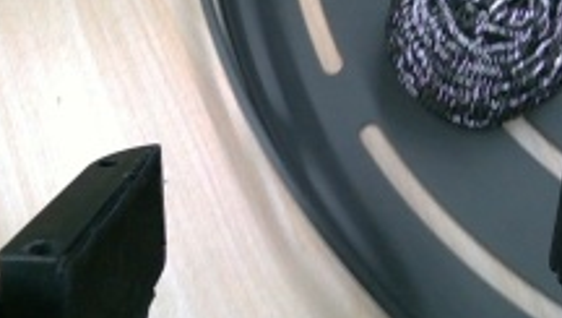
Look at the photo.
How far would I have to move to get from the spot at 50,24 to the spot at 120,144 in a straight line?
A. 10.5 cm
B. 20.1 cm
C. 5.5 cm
C.
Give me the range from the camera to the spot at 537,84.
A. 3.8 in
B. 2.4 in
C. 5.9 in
C.
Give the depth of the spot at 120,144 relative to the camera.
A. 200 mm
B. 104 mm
A.
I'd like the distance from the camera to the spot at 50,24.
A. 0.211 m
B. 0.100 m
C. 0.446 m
A.
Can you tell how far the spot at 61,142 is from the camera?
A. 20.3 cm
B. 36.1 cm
A.
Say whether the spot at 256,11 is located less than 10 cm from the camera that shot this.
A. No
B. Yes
A.
